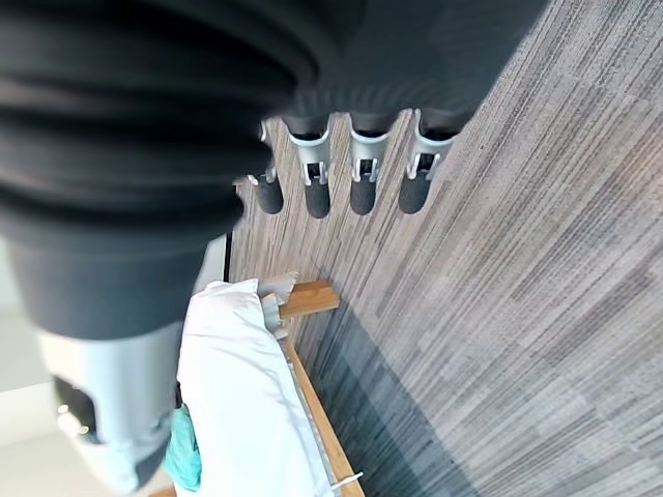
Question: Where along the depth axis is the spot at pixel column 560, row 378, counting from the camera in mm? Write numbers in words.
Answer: six hundred thirty-six millimetres

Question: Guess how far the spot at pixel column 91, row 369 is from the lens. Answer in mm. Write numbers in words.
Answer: sixty-eight millimetres

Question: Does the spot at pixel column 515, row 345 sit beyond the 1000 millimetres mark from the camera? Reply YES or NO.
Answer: NO

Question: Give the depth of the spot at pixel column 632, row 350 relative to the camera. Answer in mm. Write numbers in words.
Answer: five hundred thirty-seven millimetres

